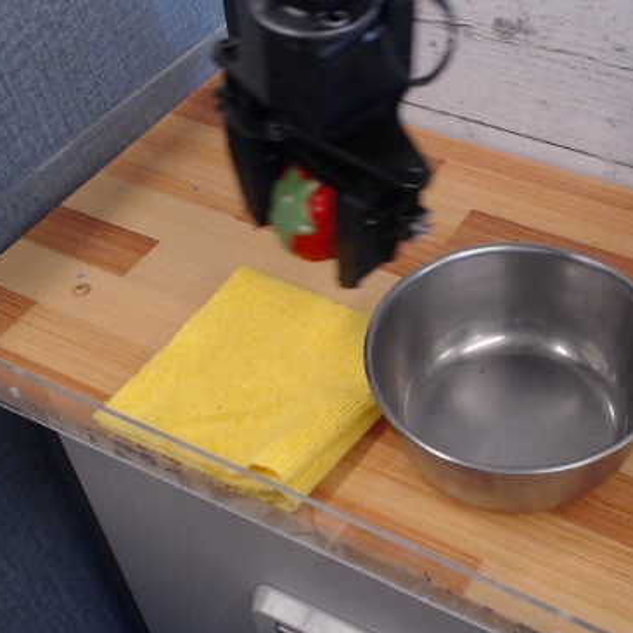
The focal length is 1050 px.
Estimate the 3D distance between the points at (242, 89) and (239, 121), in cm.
1.3
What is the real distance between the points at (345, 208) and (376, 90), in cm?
4.2
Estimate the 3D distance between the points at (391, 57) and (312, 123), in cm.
3.6
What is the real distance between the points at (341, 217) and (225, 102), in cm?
7.1
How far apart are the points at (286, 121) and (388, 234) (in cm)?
6.2
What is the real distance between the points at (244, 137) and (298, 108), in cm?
3.7
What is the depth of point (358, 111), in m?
0.359
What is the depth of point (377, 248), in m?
0.395
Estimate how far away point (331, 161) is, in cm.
37.0
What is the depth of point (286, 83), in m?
0.347
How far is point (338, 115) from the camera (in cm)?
35.1
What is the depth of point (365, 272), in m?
0.398
